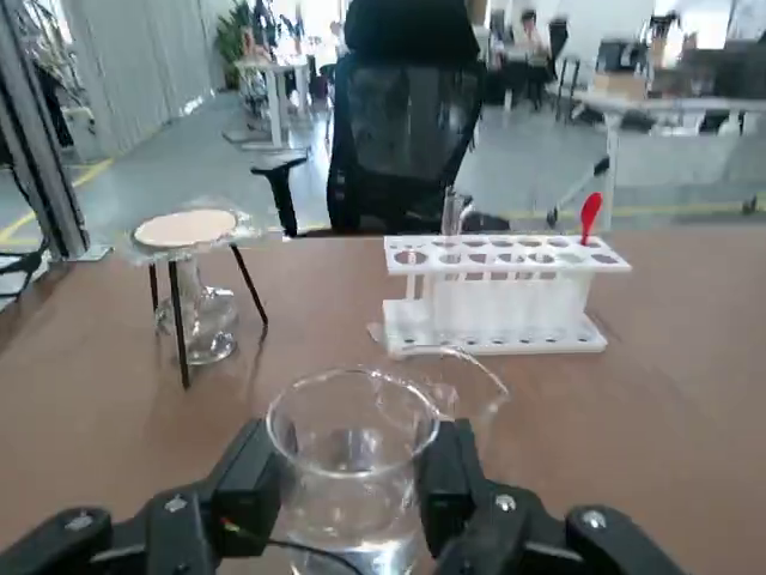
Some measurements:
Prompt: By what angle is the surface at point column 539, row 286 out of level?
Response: 73°

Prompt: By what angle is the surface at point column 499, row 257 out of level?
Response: 1°

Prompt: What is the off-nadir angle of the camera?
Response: 60°

